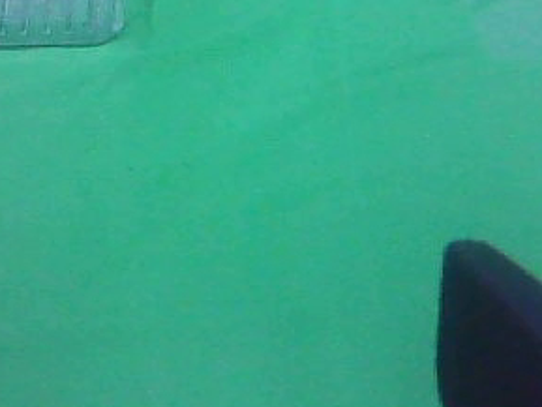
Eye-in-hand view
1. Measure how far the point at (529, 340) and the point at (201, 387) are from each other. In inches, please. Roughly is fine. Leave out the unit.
11
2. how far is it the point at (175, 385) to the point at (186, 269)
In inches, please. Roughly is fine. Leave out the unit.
2
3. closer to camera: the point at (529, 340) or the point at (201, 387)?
point at (529, 340)
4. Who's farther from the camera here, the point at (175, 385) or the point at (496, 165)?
point at (496, 165)
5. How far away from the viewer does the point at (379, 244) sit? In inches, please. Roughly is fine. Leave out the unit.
16
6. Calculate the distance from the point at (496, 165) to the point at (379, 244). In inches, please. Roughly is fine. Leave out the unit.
3
